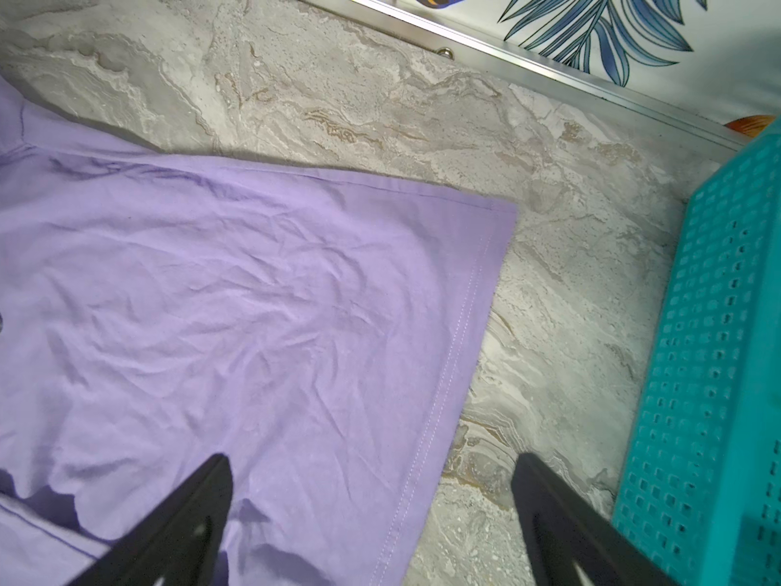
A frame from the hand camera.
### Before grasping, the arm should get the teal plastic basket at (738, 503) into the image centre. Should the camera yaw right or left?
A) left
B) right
B)

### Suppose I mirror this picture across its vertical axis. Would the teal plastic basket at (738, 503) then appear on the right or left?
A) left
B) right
A)

